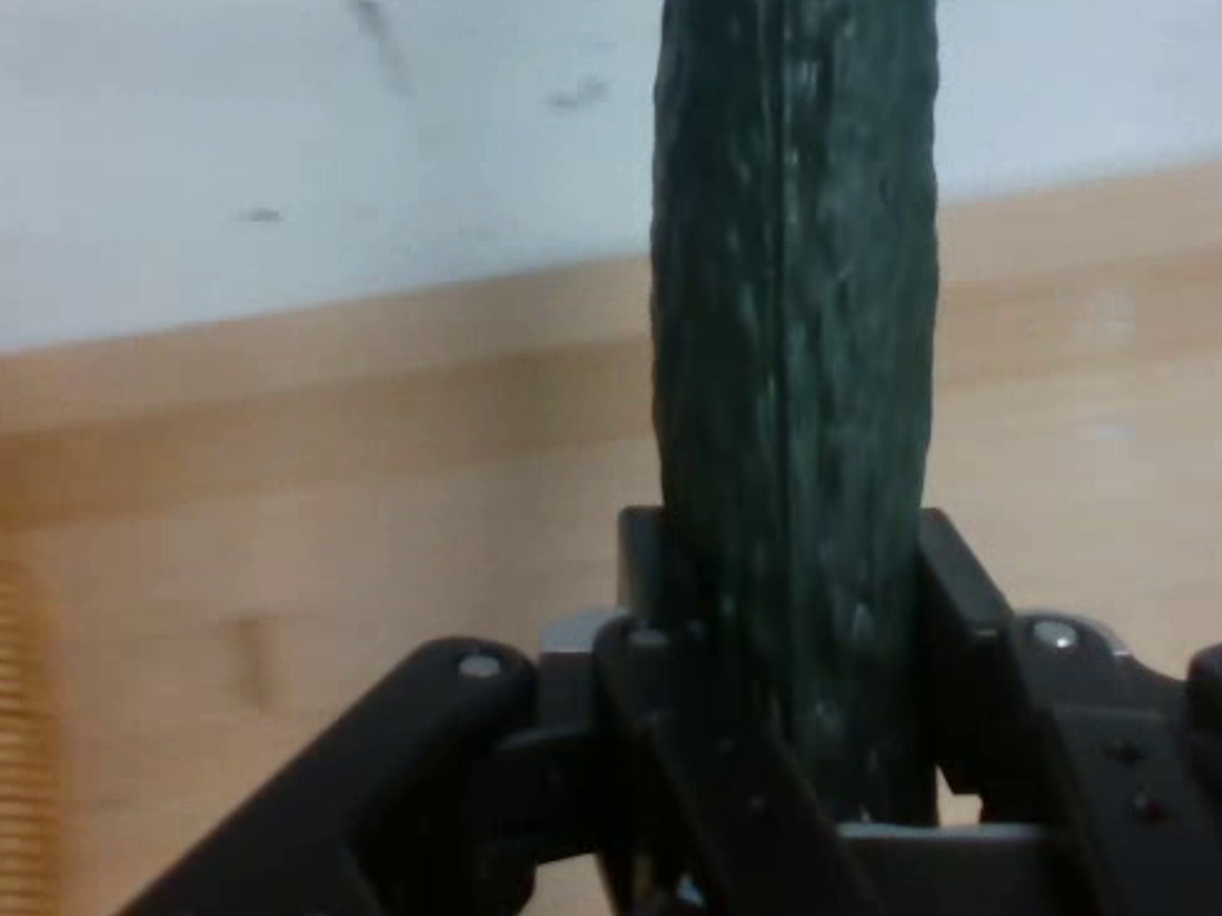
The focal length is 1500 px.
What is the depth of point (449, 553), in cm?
32.3
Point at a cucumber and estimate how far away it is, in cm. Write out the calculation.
Location: (795, 90)
Edge pixels: (652, 270), (936, 272)
Apparent size = √((936 - 652)² + (272 - 270)²) = 284 px
Physical size ≈ 3.0 cm
Depth = focal length · physical size / apparent size = 1500 · 3.0 / 284 = 15.8 cm
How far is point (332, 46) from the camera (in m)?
0.375
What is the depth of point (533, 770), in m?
0.132
